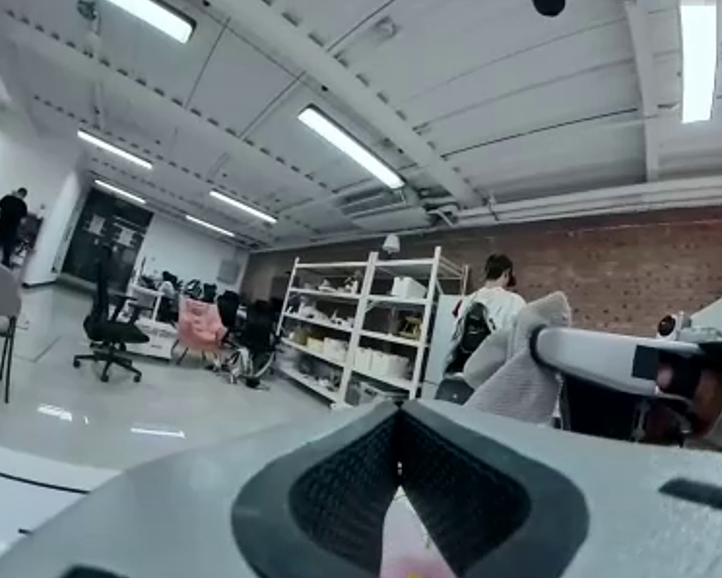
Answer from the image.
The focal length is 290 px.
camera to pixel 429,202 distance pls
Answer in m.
3.49

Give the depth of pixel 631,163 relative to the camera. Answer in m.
1.89

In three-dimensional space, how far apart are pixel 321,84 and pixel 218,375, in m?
3.62

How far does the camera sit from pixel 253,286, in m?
5.83

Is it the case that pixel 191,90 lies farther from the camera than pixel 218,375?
no

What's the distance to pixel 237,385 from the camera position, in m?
3.55

